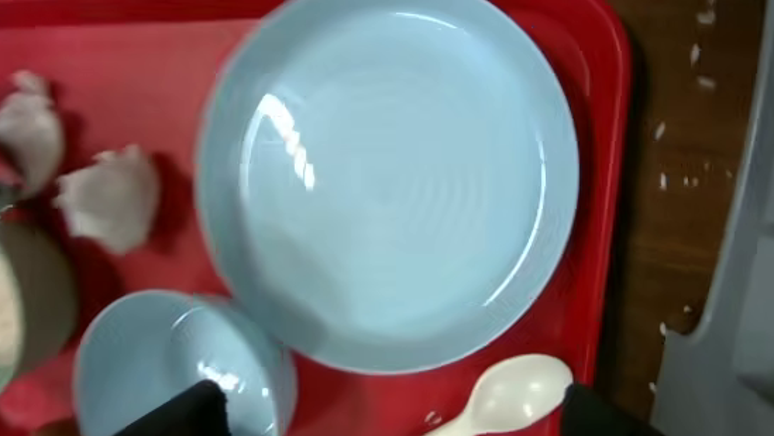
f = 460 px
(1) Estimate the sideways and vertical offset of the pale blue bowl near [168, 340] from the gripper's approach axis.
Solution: Go 5.4 inches left and 4.0 inches down.
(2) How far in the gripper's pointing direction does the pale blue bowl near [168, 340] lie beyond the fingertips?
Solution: Looks like 6.0 inches.
